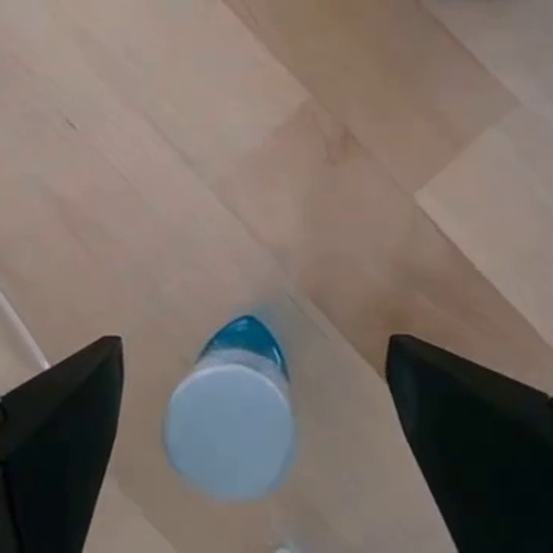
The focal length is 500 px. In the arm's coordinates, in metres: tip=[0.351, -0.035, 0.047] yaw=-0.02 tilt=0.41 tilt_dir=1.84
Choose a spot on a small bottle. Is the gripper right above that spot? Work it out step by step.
Small bottle: at (228, 432)
Going straight down, the gripper lands at: (262, 357)
Gap right in the image ≈ -0.005 m
Gap up in the image ≈ -0.009 m
Image right, in the arm's axes = (cos(yaw), sin(yaw)) = (cos(-0.02), sin(-0.02)) = (1.000, -0.020)
Image up, in the arm's axes = (-sin(yaw), cos(yaw)) = (0.020, 1.000)
Move = gap right * image right + gap up * image up = -0.005 * (1.000, -0.020) + (-0.009) * (0.020, 1.000) = (-0.005, -0.009) m
New position = tip + move = (0.351, -0.035) + (-0.005, -0.009) = (0.346, -0.044) m
Length of the move = sqrt((-0.005)^2 + (-0.009)^2) = 0.010 m
Lined up (within 0.02 m)? 0.010 < 0.02, so yes
